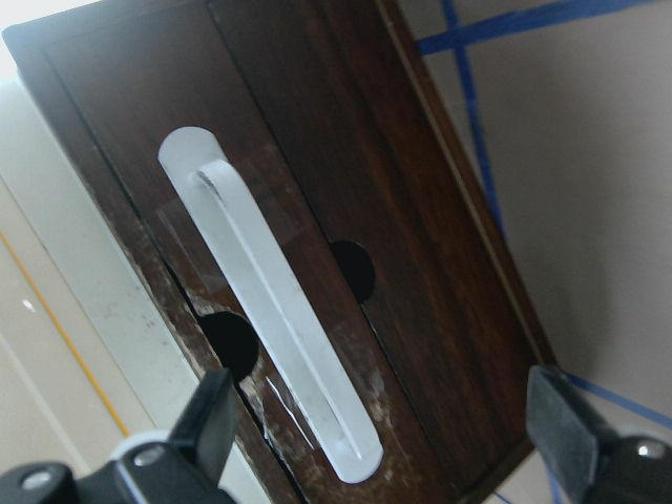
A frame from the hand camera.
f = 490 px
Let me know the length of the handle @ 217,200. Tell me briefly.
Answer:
Looks like 20.9 cm.
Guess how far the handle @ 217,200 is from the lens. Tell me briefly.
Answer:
21.4 cm.
